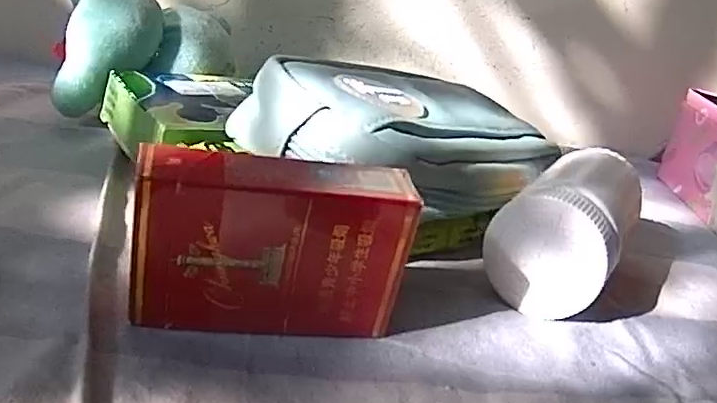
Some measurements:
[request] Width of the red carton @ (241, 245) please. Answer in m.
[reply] Close to 0.057 meters.
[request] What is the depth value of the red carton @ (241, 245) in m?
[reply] Around 0.224 meters.
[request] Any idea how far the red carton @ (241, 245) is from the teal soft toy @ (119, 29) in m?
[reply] 0.197 meters or so.
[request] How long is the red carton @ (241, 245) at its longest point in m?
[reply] 0.087 meters or so.
